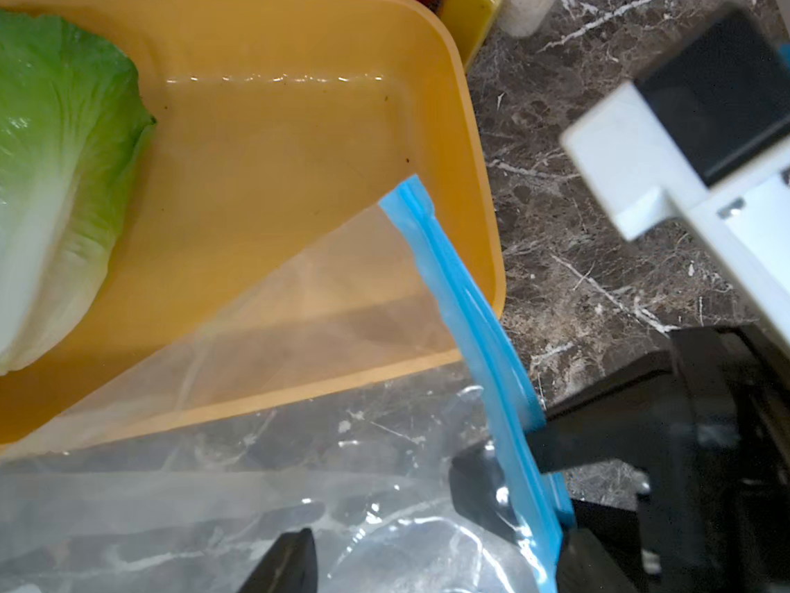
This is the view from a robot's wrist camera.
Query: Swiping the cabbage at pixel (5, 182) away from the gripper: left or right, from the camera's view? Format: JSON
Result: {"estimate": "left"}
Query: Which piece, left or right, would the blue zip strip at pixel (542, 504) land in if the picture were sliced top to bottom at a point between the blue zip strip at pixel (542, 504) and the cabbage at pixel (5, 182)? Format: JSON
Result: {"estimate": "right"}
